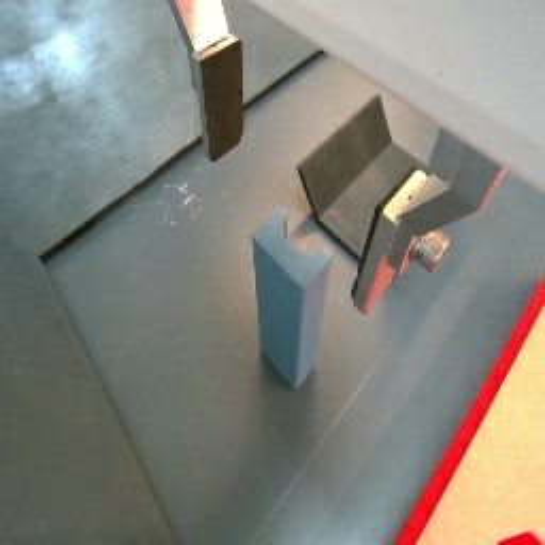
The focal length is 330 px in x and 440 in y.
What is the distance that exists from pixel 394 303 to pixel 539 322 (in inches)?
3.68

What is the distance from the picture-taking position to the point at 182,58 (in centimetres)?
34.9

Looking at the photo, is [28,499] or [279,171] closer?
[28,499]

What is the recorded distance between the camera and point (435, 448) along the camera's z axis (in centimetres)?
22.2

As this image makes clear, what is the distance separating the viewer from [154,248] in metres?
0.306

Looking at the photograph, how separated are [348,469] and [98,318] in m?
0.212

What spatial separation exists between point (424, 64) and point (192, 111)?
32.7cm

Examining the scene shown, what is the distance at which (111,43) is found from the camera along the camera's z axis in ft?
1.047

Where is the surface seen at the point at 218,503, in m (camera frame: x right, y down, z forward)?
(-0.031, 0.109, 0.211)

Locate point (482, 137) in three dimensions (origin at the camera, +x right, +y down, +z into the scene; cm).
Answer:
(4.0, -1.9, 6.1)

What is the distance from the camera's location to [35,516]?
16.1cm

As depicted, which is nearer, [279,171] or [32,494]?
[32,494]

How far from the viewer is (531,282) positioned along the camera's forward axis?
0.279 meters

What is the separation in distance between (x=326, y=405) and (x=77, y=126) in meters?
0.286

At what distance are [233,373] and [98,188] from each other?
18.9 centimetres

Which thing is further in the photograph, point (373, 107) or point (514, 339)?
point (373, 107)

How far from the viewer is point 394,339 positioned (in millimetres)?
259

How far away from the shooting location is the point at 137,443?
0.751 feet

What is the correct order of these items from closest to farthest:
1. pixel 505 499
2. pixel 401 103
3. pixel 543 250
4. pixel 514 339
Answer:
pixel 505 499 < pixel 514 339 < pixel 543 250 < pixel 401 103

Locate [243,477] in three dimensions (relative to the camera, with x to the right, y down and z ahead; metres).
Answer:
(-0.015, 0.100, 0.218)

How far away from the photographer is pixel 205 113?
0.420 feet

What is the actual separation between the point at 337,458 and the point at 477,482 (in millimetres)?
82

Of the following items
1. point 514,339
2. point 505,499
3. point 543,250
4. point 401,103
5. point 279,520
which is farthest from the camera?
point 401,103
